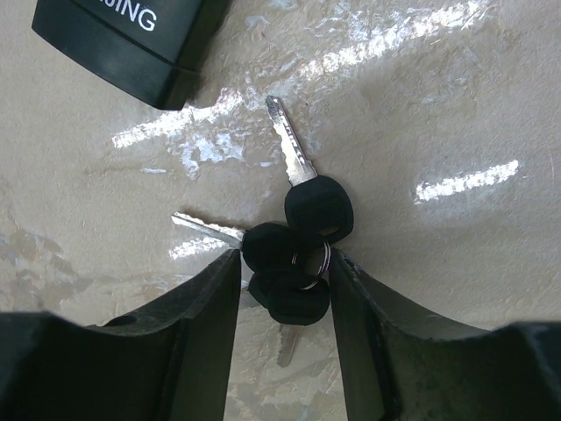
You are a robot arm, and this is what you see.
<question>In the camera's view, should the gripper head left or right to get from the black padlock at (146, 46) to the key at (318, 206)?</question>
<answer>right</answer>
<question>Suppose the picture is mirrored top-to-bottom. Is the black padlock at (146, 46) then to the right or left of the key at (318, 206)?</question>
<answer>left</answer>
